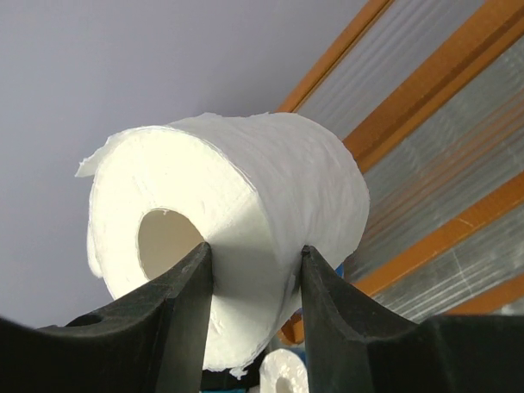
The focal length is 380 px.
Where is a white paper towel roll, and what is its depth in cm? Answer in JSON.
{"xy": [247, 184], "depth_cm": 12.4}
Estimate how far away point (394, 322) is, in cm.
7.5
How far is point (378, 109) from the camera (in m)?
0.25
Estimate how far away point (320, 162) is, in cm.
17.7
